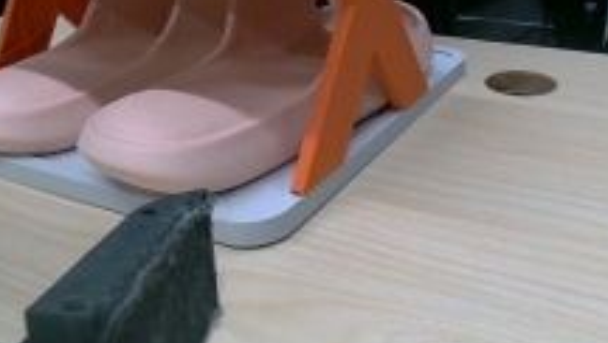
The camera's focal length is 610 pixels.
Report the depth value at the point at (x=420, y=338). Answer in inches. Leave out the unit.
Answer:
8.3
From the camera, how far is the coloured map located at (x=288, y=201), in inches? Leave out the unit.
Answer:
no coloured map in view
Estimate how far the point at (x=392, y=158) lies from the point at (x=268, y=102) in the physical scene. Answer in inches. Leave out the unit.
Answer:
3.0
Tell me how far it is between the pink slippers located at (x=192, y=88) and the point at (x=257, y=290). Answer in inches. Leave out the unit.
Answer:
4.7
